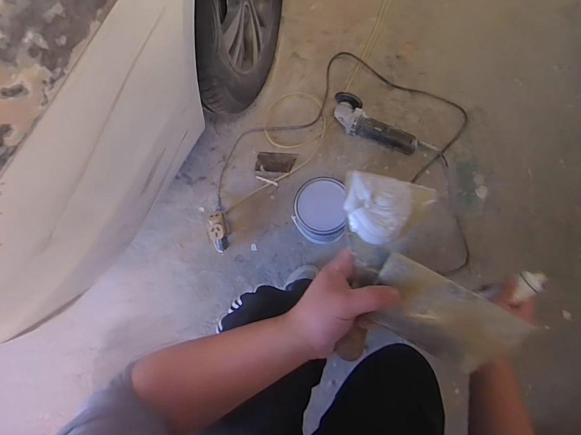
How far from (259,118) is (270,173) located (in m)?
0.193

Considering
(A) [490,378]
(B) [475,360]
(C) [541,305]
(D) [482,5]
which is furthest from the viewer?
(D) [482,5]

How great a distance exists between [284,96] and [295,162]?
234mm

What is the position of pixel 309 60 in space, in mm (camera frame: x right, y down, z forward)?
(68, -551, 1136)

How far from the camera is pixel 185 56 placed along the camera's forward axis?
55.3 cm

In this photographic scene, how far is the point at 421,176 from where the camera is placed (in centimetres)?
98.3

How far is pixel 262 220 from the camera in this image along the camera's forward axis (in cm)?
101.6

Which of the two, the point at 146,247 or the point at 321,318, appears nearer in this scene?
the point at 321,318

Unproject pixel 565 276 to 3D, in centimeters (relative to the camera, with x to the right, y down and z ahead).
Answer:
(75.8, 16.4, 88.1)

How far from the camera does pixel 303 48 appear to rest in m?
1.150

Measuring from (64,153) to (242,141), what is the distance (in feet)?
2.199

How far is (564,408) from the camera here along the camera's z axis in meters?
0.978

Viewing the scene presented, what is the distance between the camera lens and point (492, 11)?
1.096 meters

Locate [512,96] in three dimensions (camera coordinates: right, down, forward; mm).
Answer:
(739, -403, 1072)

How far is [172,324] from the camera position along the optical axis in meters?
0.986

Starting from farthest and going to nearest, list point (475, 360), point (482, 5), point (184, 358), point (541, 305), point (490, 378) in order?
point (482, 5) > point (541, 305) > point (490, 378) > point (184, 358) > point (475, 360)

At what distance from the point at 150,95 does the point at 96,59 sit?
10.2 cm

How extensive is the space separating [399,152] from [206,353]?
84.4 cm

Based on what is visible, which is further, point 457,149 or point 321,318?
point 457,149

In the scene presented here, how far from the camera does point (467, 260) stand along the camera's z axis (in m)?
0.943

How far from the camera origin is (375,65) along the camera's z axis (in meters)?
1.104

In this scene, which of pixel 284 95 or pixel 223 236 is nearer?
pixel 223 236

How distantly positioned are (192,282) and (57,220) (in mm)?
561
